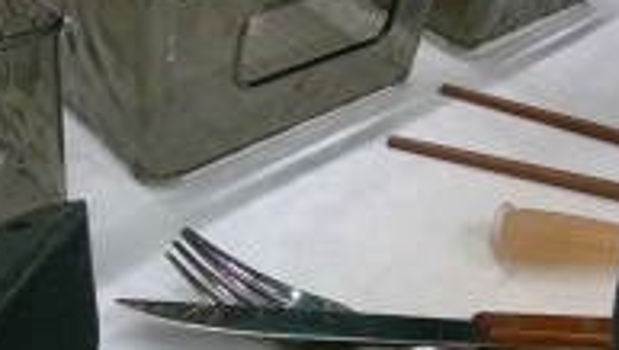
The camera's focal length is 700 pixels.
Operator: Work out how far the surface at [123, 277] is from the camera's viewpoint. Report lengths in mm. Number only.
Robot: 215
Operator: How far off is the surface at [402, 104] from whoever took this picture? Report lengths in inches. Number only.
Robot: 12.5
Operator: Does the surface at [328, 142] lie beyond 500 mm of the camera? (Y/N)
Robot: N
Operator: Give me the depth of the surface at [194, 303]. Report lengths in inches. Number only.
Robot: 7.9
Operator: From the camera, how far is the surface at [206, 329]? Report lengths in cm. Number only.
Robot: 19.3
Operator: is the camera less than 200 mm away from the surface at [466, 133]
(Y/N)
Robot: N
